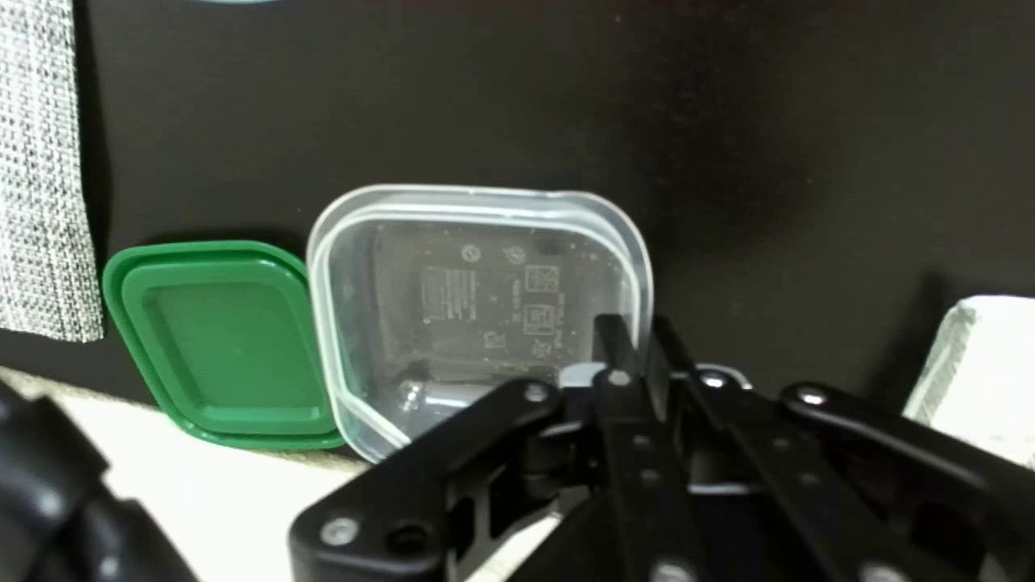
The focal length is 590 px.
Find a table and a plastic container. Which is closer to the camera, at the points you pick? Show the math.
Table: pixel (767, 161), depth ≈ 16.0 cm
Plastic container: pixel (481, 314), depth ≈ 19.1 cm
Depths: 16.0 < 19.1
Closer to the camera: table
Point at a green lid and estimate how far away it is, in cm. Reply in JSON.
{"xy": [235, 348], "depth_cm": 22.2}
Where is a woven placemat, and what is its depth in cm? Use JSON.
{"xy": [40, 179], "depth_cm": 20.3}
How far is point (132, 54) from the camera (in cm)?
17.9
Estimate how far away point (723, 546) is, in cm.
8.4
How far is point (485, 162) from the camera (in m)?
0.175
